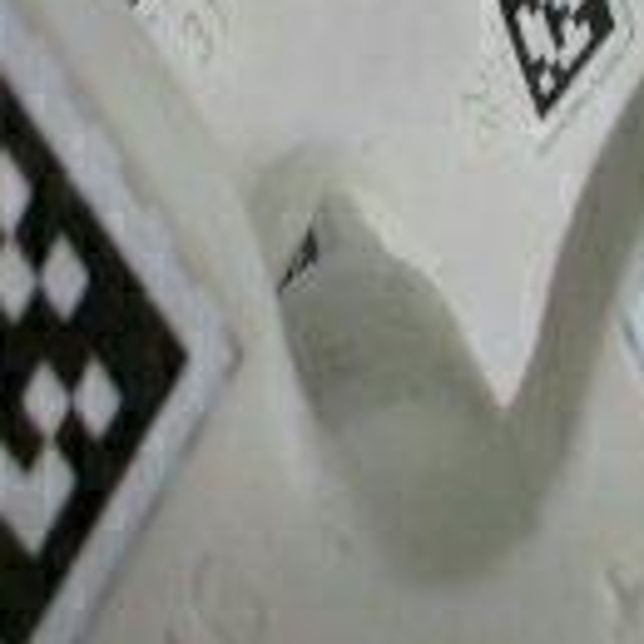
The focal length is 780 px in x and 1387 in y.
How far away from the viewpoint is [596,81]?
174 millimetres

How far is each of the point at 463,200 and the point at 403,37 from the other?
0.025 meters

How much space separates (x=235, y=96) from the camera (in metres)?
0.168

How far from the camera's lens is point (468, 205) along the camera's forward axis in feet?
0.577

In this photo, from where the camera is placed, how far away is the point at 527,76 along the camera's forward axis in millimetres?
172

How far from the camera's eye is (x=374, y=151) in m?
0.172

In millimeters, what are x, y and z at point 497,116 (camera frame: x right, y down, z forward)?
(39, -26, 173)

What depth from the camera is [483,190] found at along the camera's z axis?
176 millimetres

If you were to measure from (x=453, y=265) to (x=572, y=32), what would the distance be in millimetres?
39

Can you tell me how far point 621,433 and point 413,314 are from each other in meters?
0.047

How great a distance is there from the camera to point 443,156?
174 mm

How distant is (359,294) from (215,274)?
4.9cm

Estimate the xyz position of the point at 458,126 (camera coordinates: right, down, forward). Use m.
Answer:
(0.030, -0.025, 0.173)

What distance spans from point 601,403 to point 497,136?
0.410 feet

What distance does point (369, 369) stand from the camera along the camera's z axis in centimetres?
9.1

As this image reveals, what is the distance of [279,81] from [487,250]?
0.052 meters

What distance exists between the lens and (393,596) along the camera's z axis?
0.058 m

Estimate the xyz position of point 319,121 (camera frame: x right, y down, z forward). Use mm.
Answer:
(-1, -25, 170)
